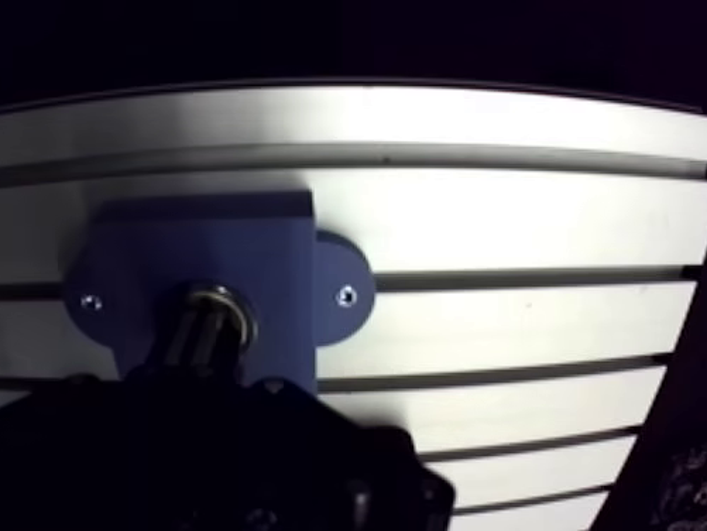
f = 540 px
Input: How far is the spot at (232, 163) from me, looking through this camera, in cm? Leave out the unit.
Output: 18.4
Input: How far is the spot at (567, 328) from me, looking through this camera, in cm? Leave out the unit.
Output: 22.8
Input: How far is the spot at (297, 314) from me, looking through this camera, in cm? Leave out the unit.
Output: 17.7
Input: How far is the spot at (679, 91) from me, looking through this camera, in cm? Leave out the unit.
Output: 116.1
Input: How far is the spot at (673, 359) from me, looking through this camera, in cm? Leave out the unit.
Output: 155.5
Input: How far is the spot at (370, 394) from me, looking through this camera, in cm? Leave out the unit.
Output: 23.3
